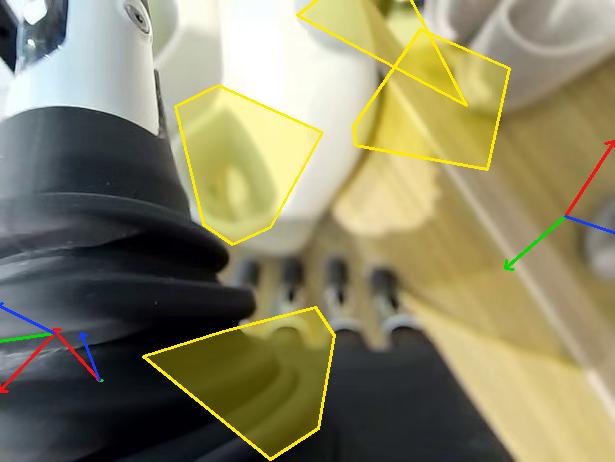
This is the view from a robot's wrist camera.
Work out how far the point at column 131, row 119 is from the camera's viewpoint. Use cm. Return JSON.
{"estimate_cm": 9.5}
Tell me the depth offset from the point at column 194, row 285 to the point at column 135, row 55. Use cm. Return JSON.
{"estimate_cm": 3.8}
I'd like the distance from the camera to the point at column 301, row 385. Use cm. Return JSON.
{"estimate_cm": 7.4}
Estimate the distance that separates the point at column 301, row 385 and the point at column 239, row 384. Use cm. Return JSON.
{"estimate_cm": 1.6}
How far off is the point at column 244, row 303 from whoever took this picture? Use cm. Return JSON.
{"estimate_cm": 7.8}
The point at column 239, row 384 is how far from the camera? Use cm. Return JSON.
{"estimate_cm": 6.5}
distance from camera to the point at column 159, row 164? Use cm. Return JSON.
{"estimate_cm": 9.2}
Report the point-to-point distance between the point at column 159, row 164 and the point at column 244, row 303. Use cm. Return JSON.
{"estimate_cm": 5.0}
